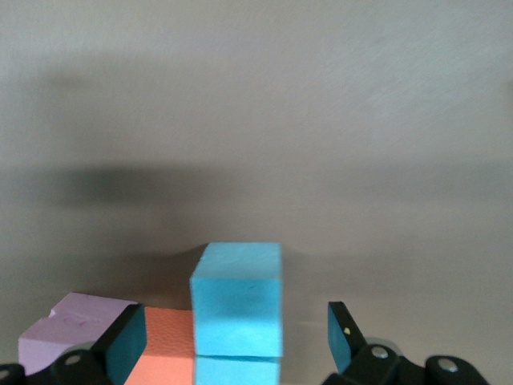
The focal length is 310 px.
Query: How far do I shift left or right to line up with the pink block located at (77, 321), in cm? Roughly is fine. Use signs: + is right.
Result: -13
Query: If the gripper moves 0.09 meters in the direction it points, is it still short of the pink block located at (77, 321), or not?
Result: No
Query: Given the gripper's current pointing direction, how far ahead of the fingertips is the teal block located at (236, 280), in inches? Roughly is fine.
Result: 1
